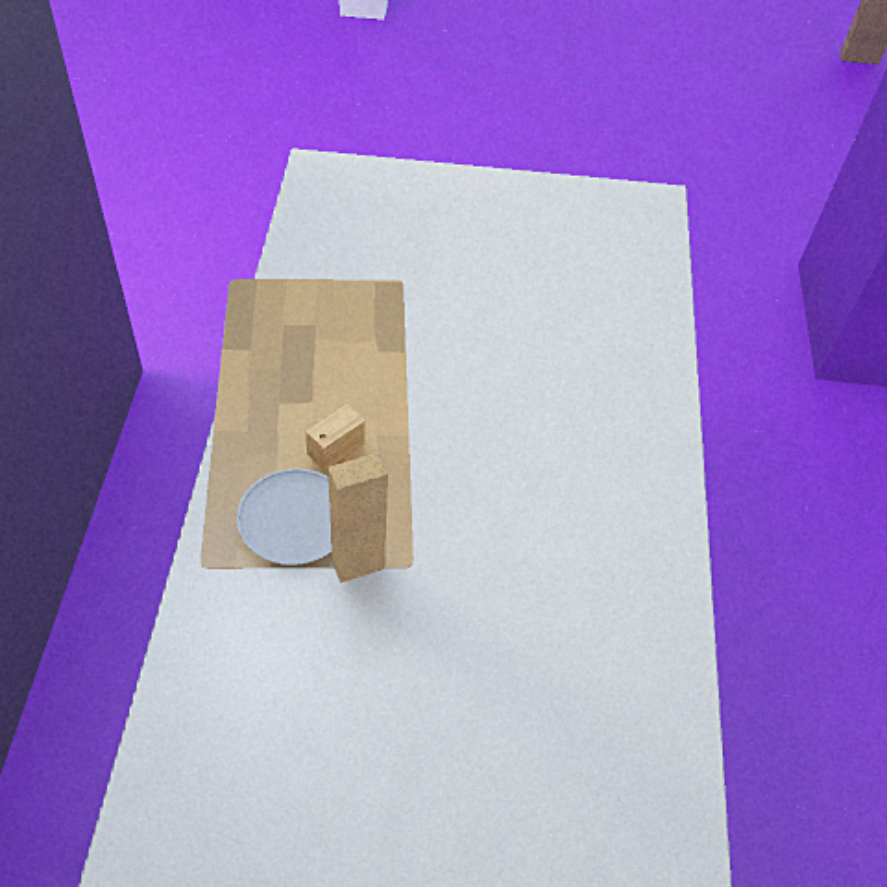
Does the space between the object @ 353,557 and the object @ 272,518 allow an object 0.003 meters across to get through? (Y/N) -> Y
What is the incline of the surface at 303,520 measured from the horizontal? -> about 0 degrees
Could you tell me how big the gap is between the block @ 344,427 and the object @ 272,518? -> about 0.010 meters
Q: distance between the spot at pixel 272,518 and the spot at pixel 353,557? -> about 0.134 meters
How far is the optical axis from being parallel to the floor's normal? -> about 37 degrees
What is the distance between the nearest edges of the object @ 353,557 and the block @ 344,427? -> about 0.124 meters
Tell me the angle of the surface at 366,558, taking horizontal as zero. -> about 90 degrees
